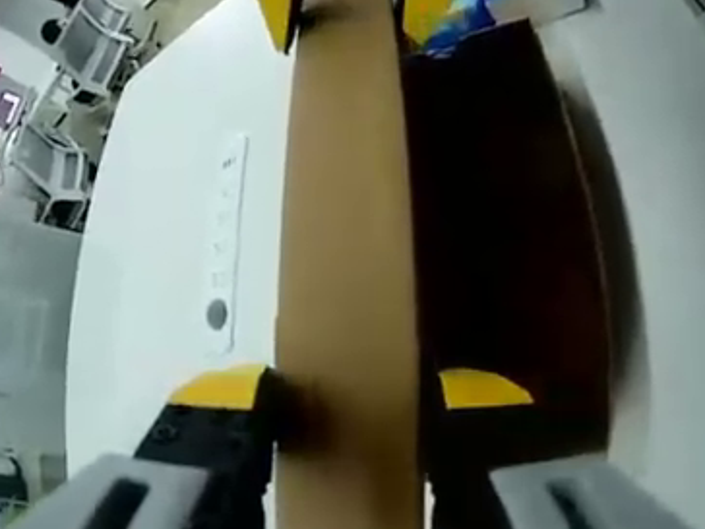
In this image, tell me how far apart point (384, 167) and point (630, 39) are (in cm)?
33.7

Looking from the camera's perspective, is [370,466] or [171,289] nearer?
[370,466]

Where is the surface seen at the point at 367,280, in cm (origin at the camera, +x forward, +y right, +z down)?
(11.6, 0.4, 0.4)

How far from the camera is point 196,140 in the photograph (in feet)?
2.072

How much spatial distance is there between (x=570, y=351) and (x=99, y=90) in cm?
297.3

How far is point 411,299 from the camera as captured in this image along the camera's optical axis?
0.367 feet

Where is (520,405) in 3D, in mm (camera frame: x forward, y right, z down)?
(88, 40, 35)

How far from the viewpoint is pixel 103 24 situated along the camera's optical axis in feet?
7.223

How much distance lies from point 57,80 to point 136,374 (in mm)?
3733

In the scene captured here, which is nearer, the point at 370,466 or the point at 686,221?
the point at 370,466

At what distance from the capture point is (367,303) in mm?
115

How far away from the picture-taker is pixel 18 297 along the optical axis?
773 mm

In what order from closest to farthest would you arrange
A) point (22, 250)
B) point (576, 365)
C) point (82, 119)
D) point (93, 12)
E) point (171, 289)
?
point (576, 365) → point (171, 289) → point (22, 250) → point (93, 12) → point (82, 119)

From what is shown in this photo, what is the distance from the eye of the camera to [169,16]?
3080mm

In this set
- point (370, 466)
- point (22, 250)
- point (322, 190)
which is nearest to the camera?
point (370, 466)

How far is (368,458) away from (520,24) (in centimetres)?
29.4

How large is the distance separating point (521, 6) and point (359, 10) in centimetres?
26.7

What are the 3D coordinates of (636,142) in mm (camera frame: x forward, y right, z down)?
(264, 234, -87)

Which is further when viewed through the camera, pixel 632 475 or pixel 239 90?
pixel 239 90

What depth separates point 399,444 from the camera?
0.102 m

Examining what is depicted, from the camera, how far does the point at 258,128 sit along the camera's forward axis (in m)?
0.539

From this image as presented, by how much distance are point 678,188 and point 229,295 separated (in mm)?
484

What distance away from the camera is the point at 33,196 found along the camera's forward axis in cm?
194.3
